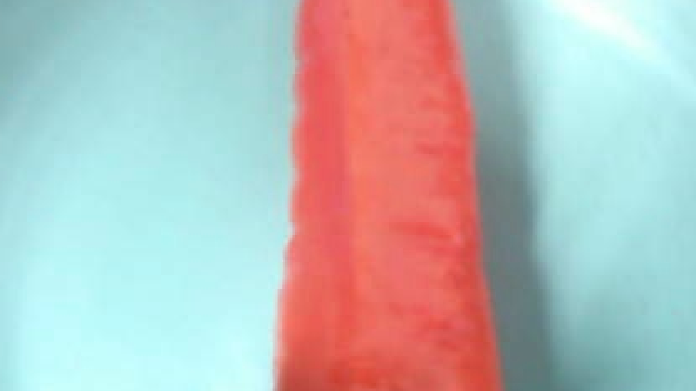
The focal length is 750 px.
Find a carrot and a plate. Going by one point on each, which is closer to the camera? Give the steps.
Carrot: pixel (384, 306), depth ≈ 10.5 cm
Plate: pixel (41, 274), depth ≈ 15.5 cm
Depths: 10.5 < 15.5
Answer: carrot
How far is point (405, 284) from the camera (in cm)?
10.7
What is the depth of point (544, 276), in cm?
14.0
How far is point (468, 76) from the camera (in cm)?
14.4
